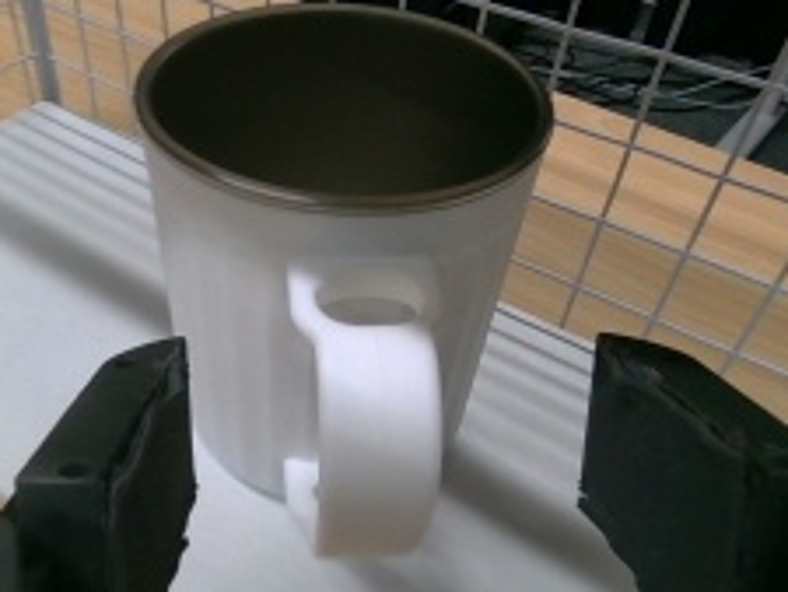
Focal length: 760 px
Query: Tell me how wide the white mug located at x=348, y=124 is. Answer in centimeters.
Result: 7.5 centimeters
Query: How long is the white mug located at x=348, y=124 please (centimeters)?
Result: 12.4 centimeters
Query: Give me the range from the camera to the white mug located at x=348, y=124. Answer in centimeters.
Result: 21.1 centimeters
